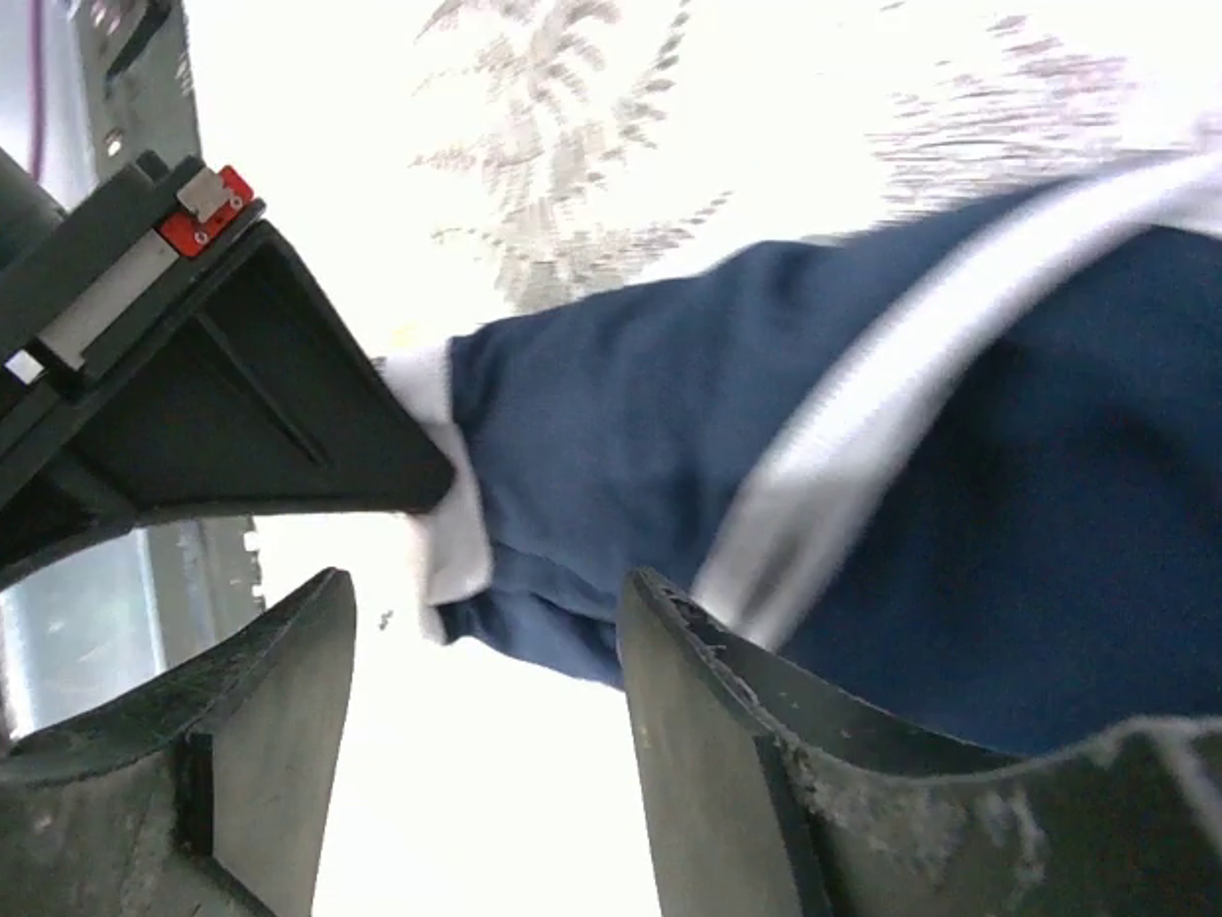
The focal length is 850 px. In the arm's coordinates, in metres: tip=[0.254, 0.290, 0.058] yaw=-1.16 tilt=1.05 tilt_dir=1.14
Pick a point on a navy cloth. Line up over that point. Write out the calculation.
Navy cloth: pixel (1075, 585)
Going straight down, the gripper lands at: (638, 548)
Offset right in the picture ≈ 0.075 m
Offset up in the picture ≈ 0.007 m, after correcting for the viewing angle (in raw pixels, the point is below the landing spot)
Picture right, in the arm's axes = (cos(yaw), sin(yaw)) = (cos(-1.16), sin(-1.16)) = (0.399, -0.917)
Picture up, in the arm's axes = (-sin(yaw), cos(yaw)) = (0.917, 0.399)
Move = offset right × picture right + offset up × picture up = 0.075 × (0.399, -0.917) + 0.007 × (0.917, 0.399) = (0.036, -0.066) m
Target = tip + move = (0.254, 0.290) + (0.036, -0.066) = (0.290, 0.224) m
Distance to move = √(0.036² + (-0.066)²) = 0.075 m
Lined up to begin with (within 0.02 m)? 0.075 ≥ 0.02, so no
